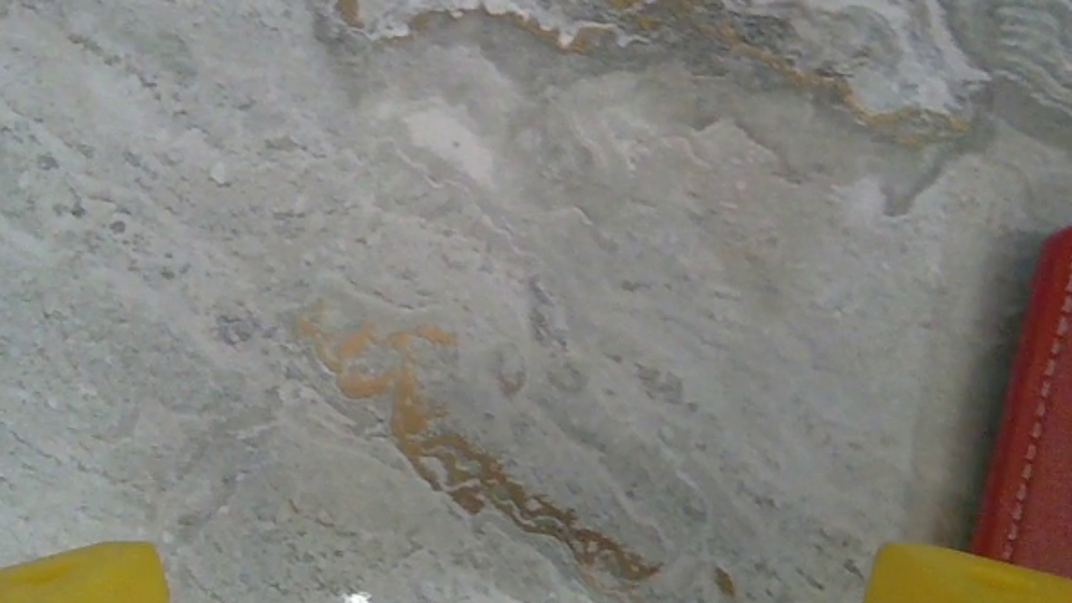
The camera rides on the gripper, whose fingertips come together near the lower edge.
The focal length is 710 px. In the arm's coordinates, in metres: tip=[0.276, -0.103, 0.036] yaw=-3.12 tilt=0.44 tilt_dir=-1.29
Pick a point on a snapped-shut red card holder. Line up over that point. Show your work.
Snapped-shut red card holder: at (1025, 515)
Spot straight below the gripper: (530, 529)
Offset right in the image ~ 0.071 m
Offset up in the image ~ 0.006 m
Image right, in the arm's axes = (cos(yaw), sin(yaw)) = (cos(-3.12), sin(-3.12)) = (-1.000, -0.022)
Image up, in the arm's axes = (-sin(yaw), cos(yaw)) = (0.022, -1.000)
Move = offset right * image right + offset up * image up = 0.071 * (-1.000, -0.022) + 0.006 * (0.022, -1.000) = (-0.071, -0.008) m
New position = tip + move = (0.276, -0.103) + (-0.071, -0.008) = (0.205, -0.111) m
Distance to move = sqrt((-0.071)**2 + (-0.008)**2) = 0.071 m
Lined up already (within 0.02 m)? 0.071 >= 0.02, so no
